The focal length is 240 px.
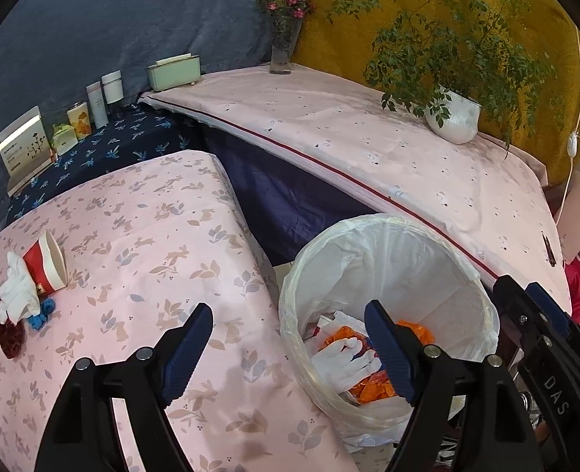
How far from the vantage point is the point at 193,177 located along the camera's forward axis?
13.92 inches

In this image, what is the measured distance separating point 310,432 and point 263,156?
0.63 metres

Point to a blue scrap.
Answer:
(42,311)

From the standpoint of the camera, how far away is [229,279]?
23.3 cm

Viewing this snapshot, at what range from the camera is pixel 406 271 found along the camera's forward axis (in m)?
0.33

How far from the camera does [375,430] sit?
129mm

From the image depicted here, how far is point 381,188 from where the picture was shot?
0.31 meters

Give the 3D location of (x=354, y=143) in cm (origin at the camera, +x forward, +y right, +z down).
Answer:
(38.8, 11.2, -16.3)

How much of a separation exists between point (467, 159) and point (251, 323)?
1.930 ft

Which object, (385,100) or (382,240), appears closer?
(382,240)

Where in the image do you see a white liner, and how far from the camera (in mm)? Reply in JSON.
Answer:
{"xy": [422, 274], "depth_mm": 311}

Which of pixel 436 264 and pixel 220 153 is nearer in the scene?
pixel 436 264

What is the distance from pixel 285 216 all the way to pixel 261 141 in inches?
13.74

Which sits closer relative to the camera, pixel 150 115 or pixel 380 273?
pixel 380 273

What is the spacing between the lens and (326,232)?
0.27 meters

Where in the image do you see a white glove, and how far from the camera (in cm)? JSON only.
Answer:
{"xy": [340, 359], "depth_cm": 33.2}

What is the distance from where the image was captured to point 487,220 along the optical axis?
11.27 inches

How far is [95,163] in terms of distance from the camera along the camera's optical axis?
0.47 m

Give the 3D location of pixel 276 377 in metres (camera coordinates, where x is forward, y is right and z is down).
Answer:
(0.173, -0.011, 0.116)

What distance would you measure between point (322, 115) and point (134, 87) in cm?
79.5
